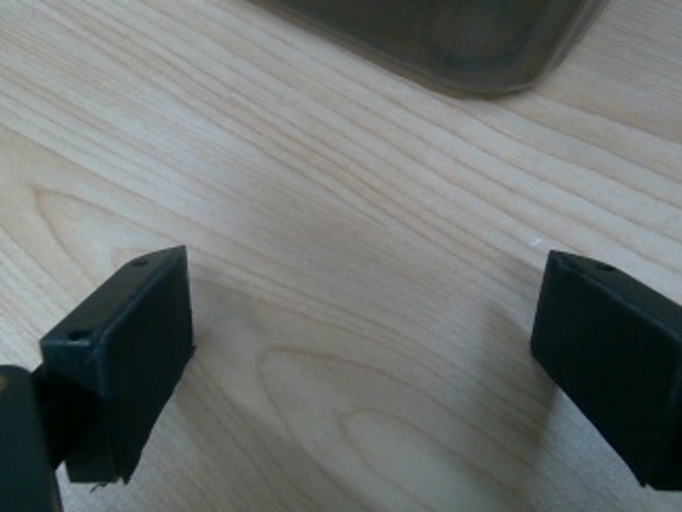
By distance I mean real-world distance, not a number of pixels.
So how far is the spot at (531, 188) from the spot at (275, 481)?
approx. 95 mm
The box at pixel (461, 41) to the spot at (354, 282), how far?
approx. 82 mm
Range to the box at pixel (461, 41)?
approx. 138 mm
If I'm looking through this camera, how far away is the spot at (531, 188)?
approx. 125 mm
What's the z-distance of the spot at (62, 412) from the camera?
approx. 60 mm
